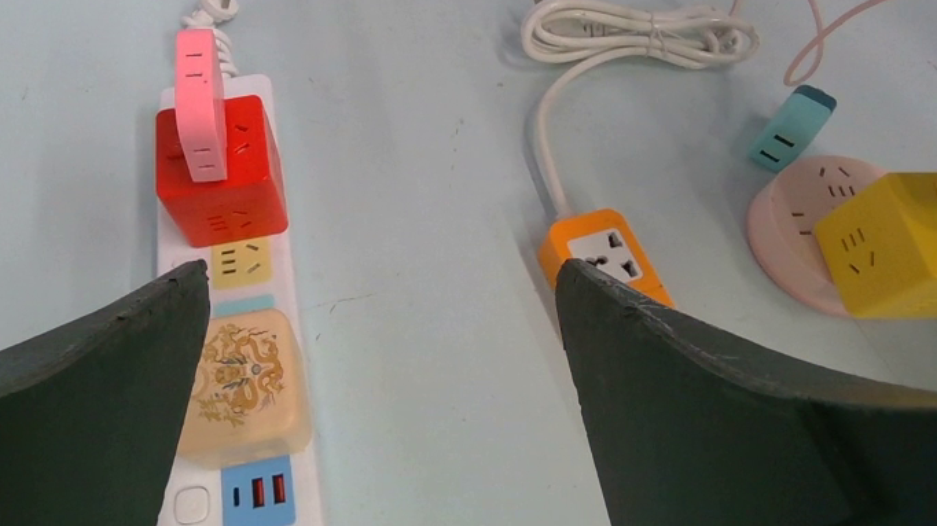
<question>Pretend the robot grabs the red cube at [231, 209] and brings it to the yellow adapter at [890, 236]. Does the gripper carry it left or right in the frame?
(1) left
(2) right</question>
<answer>2</answer>
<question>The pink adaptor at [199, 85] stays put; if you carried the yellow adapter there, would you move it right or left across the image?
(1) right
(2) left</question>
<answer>2</answer>
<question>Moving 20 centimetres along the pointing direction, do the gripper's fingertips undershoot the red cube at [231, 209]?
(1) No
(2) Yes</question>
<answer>1</answer>
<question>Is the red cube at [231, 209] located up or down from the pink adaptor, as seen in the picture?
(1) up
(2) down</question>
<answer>2</answer>
